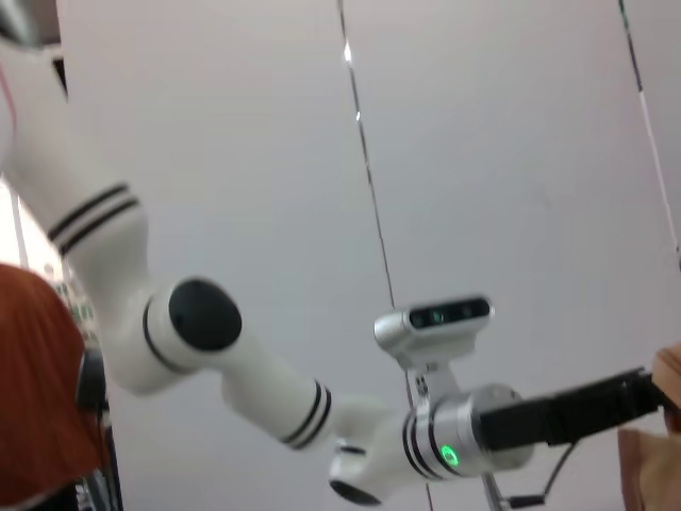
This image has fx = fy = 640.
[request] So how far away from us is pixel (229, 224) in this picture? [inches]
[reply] 34.4 inches
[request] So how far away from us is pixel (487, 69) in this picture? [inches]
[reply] 36.1 inches
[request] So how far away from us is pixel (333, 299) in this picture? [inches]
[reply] 34.2 inches
